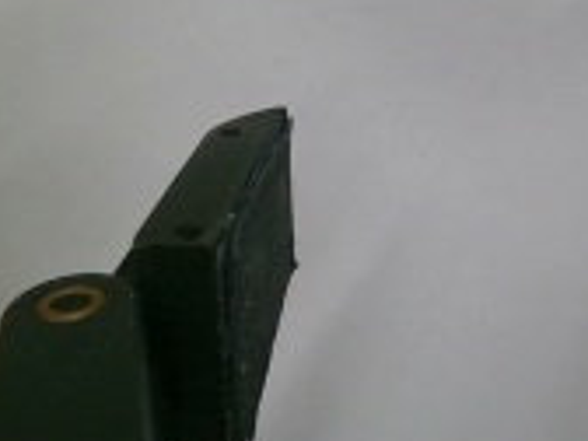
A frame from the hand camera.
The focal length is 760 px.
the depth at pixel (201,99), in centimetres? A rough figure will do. 19 centimetres.
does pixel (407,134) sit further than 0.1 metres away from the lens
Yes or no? Yes.
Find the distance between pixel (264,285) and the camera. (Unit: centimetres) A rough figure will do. 9 centimetres.
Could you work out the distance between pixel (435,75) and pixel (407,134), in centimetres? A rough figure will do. 2 centimetres.
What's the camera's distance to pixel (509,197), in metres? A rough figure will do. 0.20 metres.
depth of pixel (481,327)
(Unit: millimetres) 181 millimetres.
